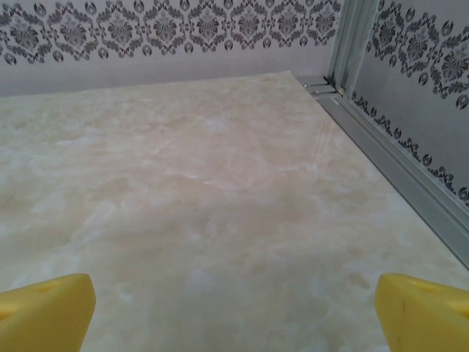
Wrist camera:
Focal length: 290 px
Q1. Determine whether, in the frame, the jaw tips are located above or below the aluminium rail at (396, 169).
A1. In the frame, the jaw tips are below the aluminium rail at (396, 169).

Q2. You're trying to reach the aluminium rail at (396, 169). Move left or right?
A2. I'm going with right.

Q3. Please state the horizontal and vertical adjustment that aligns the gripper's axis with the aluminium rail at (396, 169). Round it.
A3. Go 16 cm right and 4 cm down.

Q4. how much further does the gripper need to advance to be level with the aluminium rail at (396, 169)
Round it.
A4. 19 cm forward.

